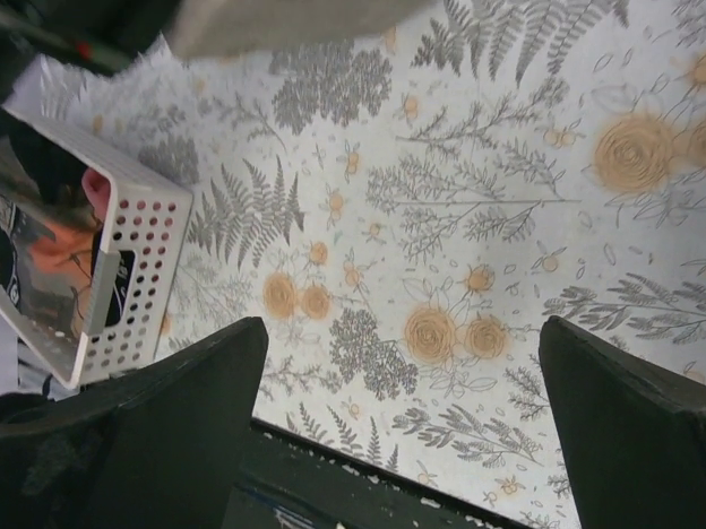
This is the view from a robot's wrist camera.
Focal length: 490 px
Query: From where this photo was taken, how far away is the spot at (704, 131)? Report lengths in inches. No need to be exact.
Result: Roughly 9 inches
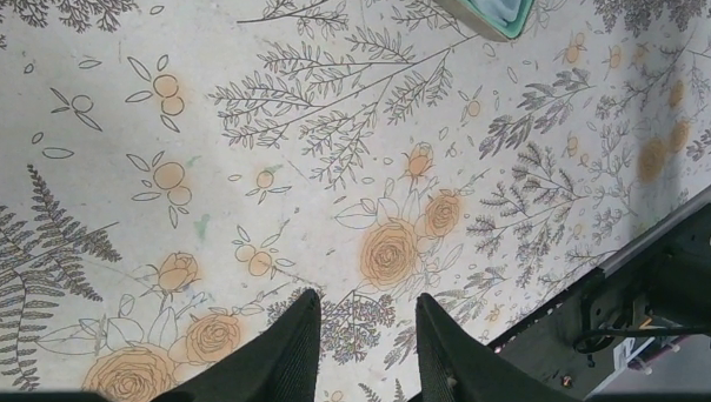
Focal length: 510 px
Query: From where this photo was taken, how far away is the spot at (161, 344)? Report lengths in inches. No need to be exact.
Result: Roughly 9 inches
